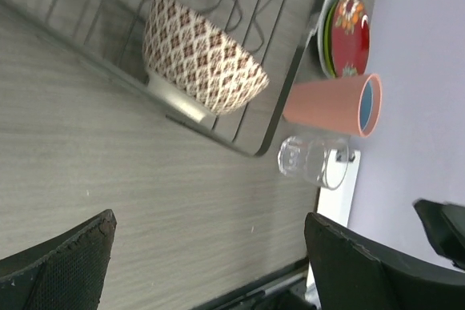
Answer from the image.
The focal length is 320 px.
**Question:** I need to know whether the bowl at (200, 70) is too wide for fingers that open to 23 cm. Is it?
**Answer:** No.

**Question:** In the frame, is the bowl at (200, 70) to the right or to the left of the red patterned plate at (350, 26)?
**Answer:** Left.

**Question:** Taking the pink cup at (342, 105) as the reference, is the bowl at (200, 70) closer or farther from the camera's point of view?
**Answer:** Closer.

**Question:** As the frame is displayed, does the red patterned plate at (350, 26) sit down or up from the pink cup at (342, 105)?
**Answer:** Up.

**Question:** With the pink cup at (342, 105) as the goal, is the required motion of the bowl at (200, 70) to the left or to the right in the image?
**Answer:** Right.

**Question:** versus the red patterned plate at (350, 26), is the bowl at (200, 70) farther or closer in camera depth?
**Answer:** Closer.

